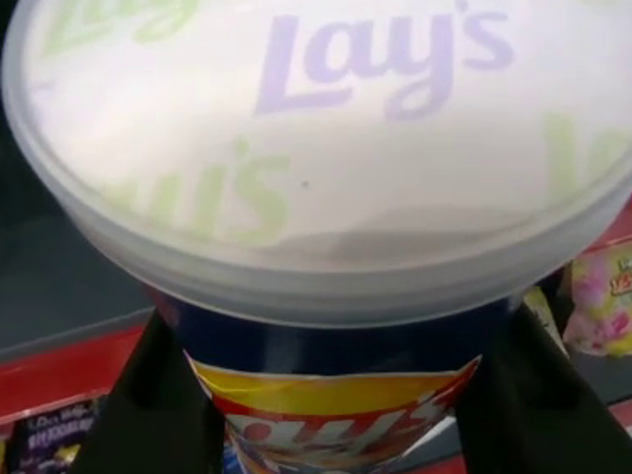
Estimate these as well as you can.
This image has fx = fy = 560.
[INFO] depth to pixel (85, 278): 394 mm
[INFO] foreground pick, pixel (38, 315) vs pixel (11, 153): pixel (38, 315)
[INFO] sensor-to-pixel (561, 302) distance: 769 mm
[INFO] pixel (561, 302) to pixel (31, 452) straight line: 751 mm
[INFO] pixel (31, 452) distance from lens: 720 mm
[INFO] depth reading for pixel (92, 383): 362 mm
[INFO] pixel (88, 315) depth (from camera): 365 mm
